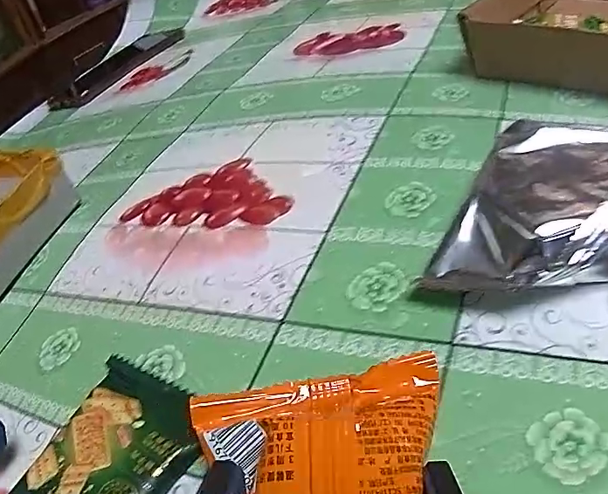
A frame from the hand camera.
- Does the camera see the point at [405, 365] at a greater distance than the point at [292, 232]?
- No.
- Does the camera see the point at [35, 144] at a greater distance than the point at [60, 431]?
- Yes.
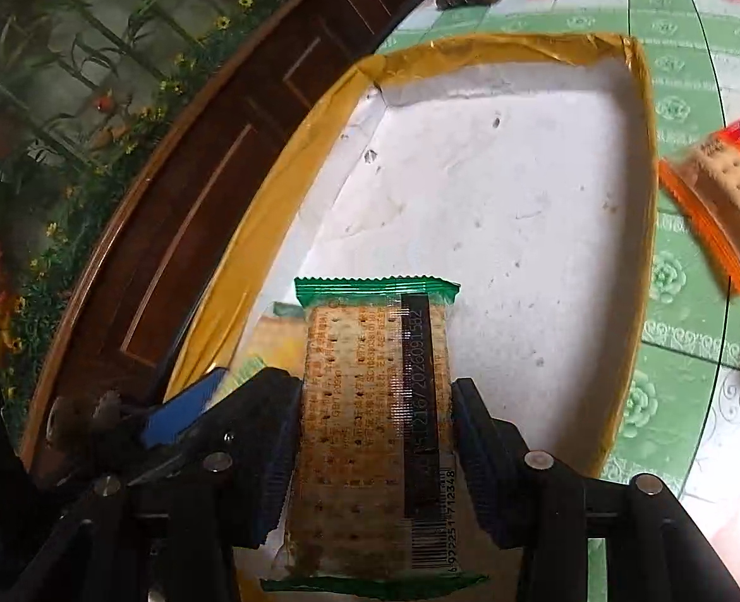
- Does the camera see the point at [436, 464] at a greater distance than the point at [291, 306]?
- No.
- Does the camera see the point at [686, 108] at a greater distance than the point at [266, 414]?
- Yes.
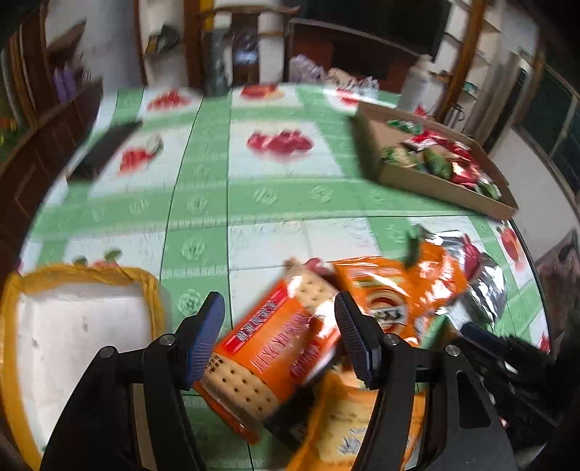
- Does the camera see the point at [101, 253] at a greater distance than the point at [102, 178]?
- No.
